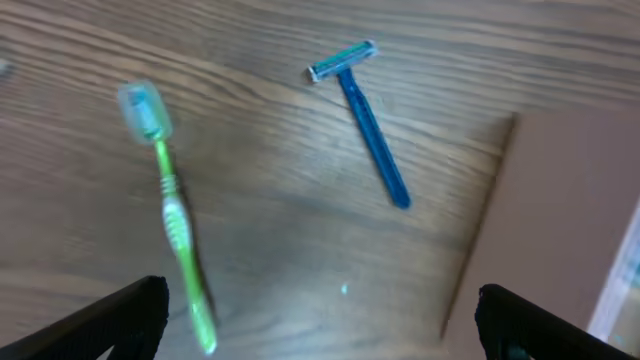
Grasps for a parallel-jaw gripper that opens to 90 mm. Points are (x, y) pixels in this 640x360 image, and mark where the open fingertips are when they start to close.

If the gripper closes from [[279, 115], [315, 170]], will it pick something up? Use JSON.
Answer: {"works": false, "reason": "misses"}

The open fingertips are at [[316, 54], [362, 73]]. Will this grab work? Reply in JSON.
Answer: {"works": false, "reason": "slips"}

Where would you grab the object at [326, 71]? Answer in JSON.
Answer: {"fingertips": [[328, 40], [350, 87]]}

